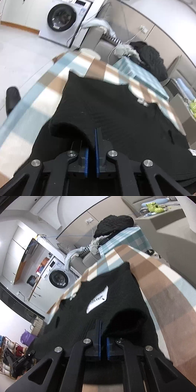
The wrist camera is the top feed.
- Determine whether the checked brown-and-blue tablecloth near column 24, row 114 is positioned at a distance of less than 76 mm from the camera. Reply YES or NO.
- NO
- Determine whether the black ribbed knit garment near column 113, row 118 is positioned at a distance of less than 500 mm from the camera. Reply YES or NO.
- YES
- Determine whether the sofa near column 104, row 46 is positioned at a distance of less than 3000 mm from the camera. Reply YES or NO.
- YES
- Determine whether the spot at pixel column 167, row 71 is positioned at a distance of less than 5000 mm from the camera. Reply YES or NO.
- YES
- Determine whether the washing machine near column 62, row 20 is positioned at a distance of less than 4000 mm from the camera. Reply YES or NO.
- YES
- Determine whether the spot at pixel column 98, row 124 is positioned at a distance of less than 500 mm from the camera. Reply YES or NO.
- YES
